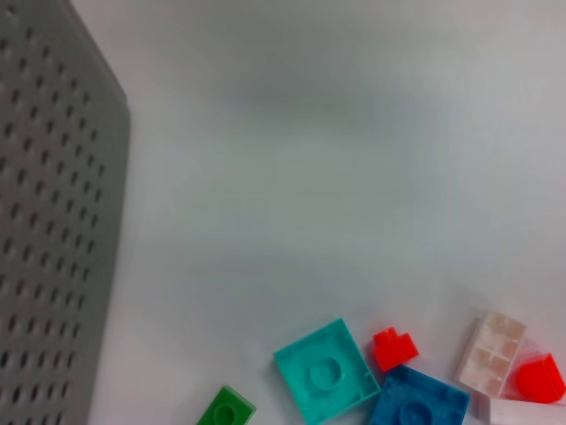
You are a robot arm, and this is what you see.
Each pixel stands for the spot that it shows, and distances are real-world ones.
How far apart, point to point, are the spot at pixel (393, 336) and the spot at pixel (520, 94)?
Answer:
4.9 in
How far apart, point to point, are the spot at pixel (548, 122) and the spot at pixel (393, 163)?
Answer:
2.8 in
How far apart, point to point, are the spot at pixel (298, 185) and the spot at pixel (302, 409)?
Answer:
3.7 in
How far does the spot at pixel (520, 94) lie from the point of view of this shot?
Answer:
9.6 in
